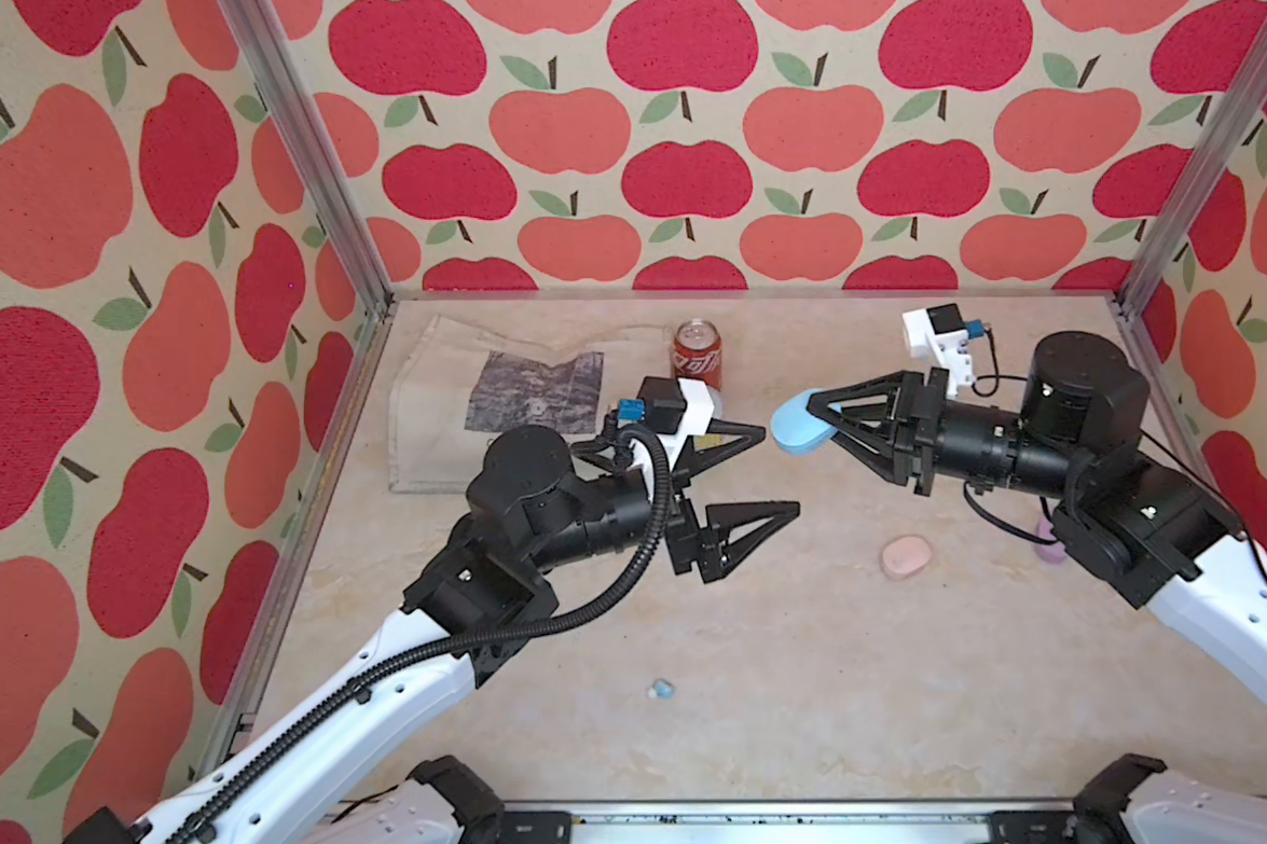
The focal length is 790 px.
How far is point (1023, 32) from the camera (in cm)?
97.1
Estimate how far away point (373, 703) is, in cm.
47.5
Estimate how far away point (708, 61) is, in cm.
100.5
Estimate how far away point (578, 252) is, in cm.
122.7
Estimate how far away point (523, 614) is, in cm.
53.6
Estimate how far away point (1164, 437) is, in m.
1.07
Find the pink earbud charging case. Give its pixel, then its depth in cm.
(901, 557), 92.8 cm
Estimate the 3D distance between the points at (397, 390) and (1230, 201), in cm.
111.3
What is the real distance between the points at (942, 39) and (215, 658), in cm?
111.8
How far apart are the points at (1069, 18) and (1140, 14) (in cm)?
8.1
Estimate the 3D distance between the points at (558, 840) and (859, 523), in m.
0.48
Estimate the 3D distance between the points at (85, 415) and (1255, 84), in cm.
131.4
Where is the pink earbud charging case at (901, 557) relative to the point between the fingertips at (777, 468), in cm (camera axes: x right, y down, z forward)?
17.1, 14.3, 30.3
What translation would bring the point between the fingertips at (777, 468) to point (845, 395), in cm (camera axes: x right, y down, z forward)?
5.2, -5.8, -0.9
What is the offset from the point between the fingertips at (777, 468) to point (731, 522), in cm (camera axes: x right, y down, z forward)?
-3.8, 2.9, -6.8
